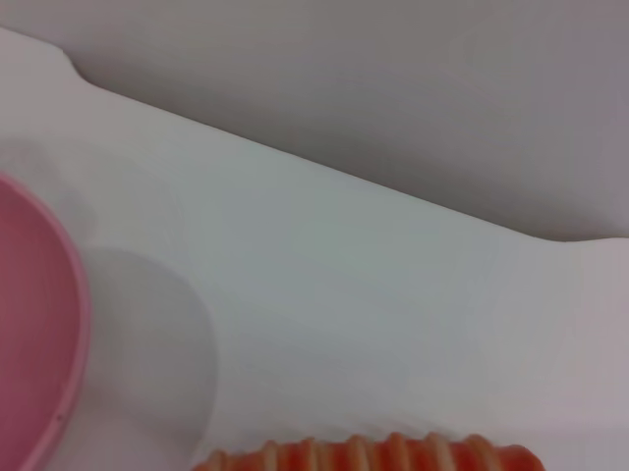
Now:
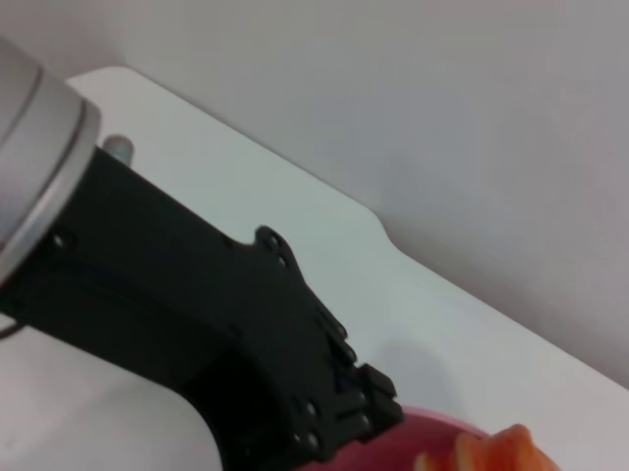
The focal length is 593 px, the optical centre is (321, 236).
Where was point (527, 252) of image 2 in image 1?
[212, 47]
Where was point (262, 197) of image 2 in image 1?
out of view
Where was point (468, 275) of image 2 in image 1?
[175, 93]
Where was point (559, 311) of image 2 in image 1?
[267, 107]
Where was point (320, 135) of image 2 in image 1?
out of view
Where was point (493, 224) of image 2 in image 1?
[168, 21]
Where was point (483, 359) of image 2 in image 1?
[188, 178]
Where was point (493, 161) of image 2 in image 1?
out of view
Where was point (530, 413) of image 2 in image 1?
[240, 219]
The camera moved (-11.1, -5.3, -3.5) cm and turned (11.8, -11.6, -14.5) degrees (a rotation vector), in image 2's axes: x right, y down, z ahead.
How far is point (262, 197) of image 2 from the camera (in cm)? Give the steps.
Match in image 1: out of view, so can't triangulate
Depth by eye ~ 50.6 cm
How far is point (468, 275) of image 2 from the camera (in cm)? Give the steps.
Match in image 1: (175, 93)
Lens distortion: small
With the camera's turn undone = (175, 93) rotated by (-11.8, 11.6, 14.5) degrees = (323, 203)
Parallax in x = 323 - 468 = -145 px
Pixels from centre = 323 - 321 = 2 px
Depth = (focal length * move right - pixels from centre * move ahead) / parallax = (593 * (-11.1) - 2 * (-3.5)) / (-145) = (-6582.3 - (-7)) / (-145) = -6575.3 / (-145) = 45.3 cm
